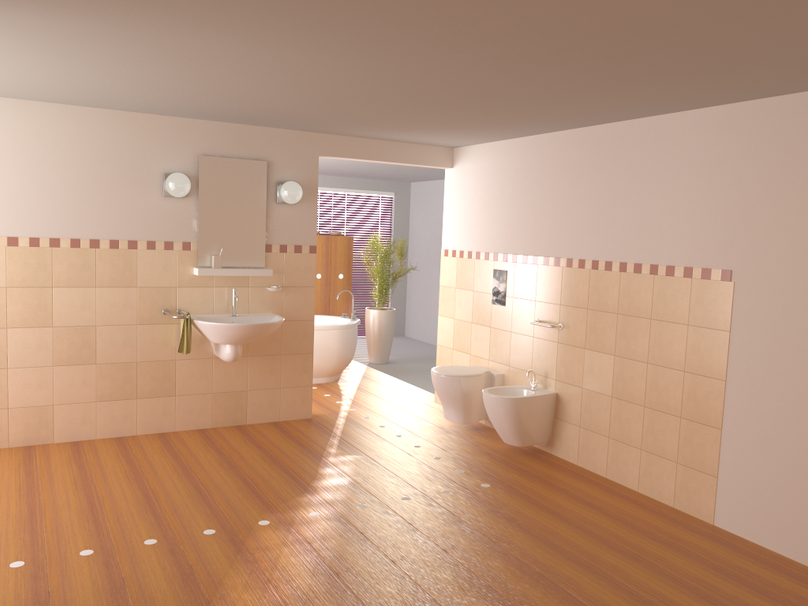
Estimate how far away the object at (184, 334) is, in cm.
494.6
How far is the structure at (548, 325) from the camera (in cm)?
496.9
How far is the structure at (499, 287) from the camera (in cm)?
549.2
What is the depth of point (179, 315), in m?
4.889
